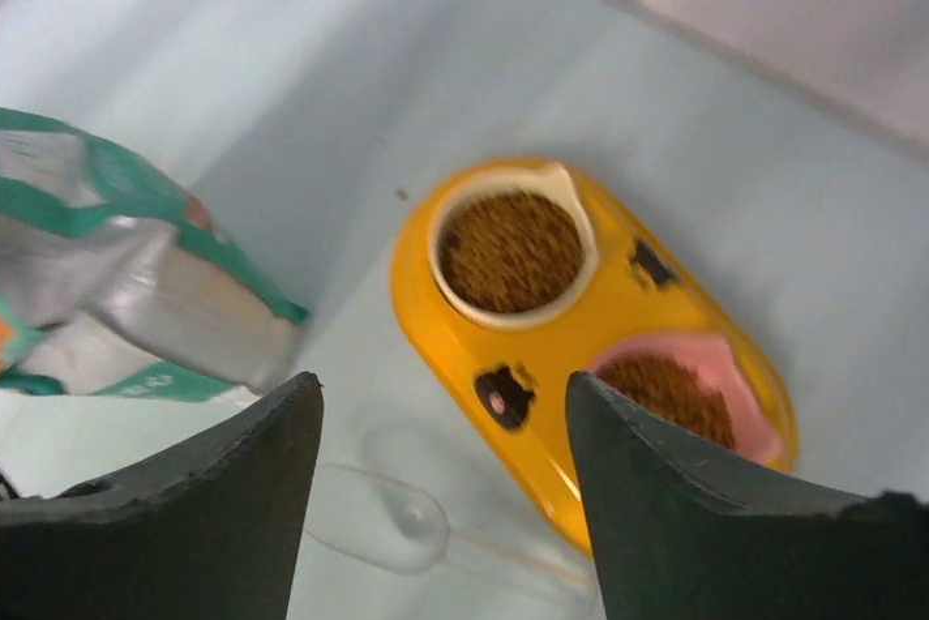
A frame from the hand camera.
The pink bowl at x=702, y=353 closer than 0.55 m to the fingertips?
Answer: Yes.
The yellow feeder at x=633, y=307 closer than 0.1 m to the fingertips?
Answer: No.
